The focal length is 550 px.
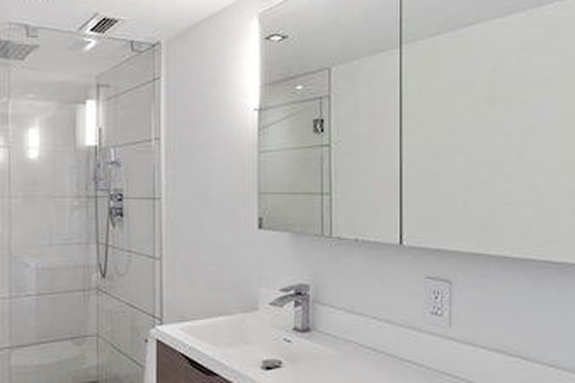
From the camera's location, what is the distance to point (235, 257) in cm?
249

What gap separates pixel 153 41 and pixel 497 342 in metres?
2.35

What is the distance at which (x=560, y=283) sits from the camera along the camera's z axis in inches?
56.9

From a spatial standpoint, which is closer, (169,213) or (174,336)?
(174,336)

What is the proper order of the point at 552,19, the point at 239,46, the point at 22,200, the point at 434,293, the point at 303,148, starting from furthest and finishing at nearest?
1. the point at 22,200
2. the point at 239,46
3. the point at 303,148
4. the point at 434,293
5. the point at 552,19

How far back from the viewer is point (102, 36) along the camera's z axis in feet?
9.45

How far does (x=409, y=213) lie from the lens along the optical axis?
67.6 inches

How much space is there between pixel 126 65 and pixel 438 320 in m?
2.29

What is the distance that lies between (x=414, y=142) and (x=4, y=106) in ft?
8.12

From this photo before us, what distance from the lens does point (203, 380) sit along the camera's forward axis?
1714 millimetres

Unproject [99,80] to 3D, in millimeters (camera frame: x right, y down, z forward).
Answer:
(-1101, -645, 3109)

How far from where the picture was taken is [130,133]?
122 inches

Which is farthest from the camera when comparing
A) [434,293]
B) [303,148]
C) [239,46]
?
[239,46]

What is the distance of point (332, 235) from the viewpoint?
1.95 metres

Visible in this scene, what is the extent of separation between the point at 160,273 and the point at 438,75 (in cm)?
197

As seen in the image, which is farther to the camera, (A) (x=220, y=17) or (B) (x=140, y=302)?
(B) (x=140, y=302)

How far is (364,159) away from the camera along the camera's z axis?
187 cm

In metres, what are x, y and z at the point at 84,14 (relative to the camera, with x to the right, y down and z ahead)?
(-0.98, -0.85, 2.55)

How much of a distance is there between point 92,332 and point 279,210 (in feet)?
5.30

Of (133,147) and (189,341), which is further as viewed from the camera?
(133,147)

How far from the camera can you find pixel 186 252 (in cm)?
285

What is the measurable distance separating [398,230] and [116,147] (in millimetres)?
1919

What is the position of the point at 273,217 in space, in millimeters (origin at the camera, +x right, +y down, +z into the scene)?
(-66, 104, 2199)
